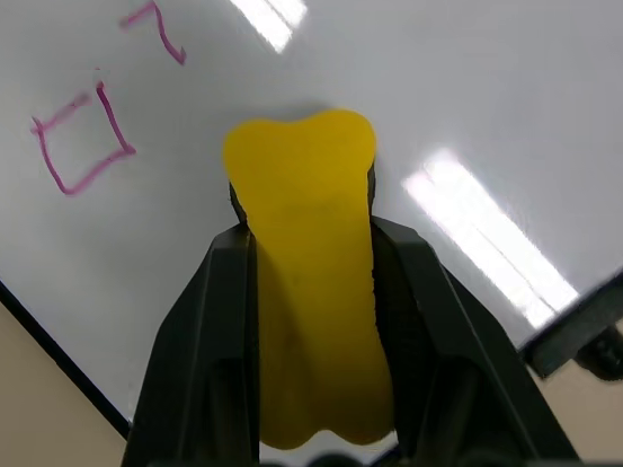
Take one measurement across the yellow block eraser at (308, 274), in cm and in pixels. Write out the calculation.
Real size ≈ 5.9 cm
Opposite edges: (297, 121), (320, 430)
Size in the image = √((320 − 297)² + (430 − 121)²) = 310 px
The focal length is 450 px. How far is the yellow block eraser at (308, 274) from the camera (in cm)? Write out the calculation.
Distance from the camera = focal length × real size ÷ size in the image = 450 × 5.9 ÷ 310 = 8.6 cm
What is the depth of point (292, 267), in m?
0.084
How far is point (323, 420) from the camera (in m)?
0.079
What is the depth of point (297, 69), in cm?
11.6
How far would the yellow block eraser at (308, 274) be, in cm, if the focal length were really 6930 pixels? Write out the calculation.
Distance from the camera = focal length × real size ÷ size in the image = 6930 × 5.9 ÷ 310 = 131.9 cm
